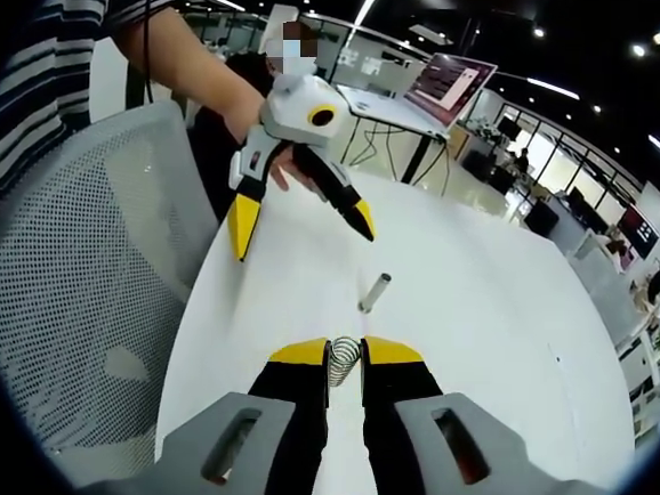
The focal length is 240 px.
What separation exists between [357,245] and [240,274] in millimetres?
170

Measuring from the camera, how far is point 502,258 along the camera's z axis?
466 mm

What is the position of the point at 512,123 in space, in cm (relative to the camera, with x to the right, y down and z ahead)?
(347.0, -231.5, 317.7)

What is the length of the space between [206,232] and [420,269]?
0.305 meters

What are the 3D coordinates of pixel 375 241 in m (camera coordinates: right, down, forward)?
(0.069, -0.009, 0.365)

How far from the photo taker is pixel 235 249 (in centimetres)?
17.4

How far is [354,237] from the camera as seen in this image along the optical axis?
1.168 ft

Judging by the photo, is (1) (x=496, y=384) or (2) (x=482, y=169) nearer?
(1) (x=496, y=384)

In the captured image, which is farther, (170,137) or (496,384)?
(496,384)

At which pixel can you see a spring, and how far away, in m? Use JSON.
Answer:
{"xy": [343, 360], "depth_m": 0.120}

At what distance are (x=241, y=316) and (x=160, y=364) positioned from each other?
102 millimetres

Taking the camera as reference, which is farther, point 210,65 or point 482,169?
point 482,169

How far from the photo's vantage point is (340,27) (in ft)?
11.281

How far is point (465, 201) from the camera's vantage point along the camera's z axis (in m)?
2.915

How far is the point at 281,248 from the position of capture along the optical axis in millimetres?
299

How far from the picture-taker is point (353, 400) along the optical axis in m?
0.185

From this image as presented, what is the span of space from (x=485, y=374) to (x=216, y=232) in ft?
1.303

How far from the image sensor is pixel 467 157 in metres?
3.956
